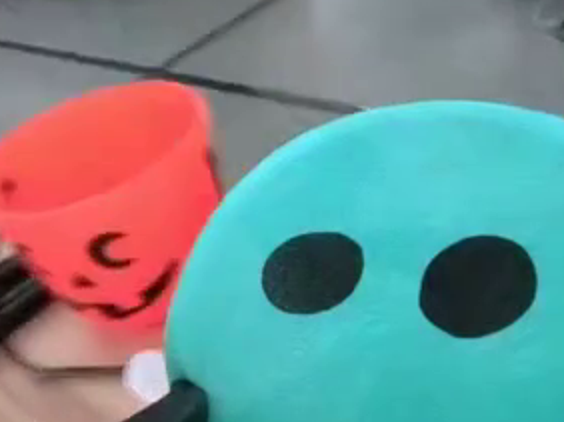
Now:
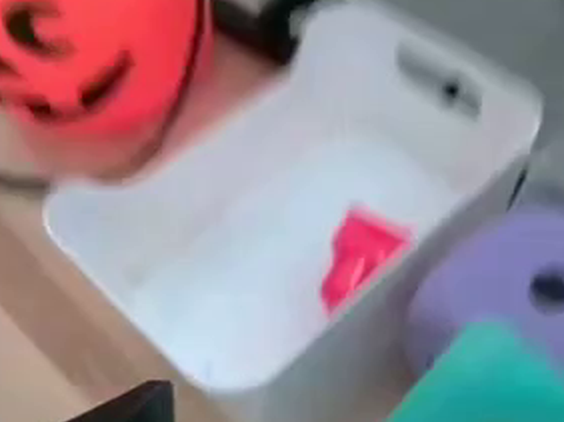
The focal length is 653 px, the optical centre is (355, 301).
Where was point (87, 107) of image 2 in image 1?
[147, 300]
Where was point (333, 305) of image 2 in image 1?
hidden
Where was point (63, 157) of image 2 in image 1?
[130, 344]
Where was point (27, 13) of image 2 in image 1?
[104, 242]
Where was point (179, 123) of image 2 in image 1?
hidden
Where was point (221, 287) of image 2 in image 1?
hidden
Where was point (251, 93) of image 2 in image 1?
hidden
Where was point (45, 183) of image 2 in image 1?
[119, 366]
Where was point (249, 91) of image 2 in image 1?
hidden
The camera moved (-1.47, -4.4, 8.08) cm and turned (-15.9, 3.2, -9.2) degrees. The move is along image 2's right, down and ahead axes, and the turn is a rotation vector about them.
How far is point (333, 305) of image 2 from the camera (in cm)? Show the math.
In image 1: hidden, so can't triangulate
Estimated depth ≈ 31.0 cm
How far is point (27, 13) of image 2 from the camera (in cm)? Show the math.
In image 1: (104, 242)
Lens distortion: small
Without the rotation = (104, 242) rotated by (15.9, -3.2, 9.2) degrees = (69, -2)
Shift in x = 69 − 27 = 42 px
Pixels from centre = 69 − 355 = -286 px
Depth = (focal length × move right − pixels from centre × move ahead) / shift = (653 × (-1.47) − (-286) × 8.08) / 42 = (-959.91 − (-2310.88)) / 42 = 1350.97 / 42 = 32.2 cm
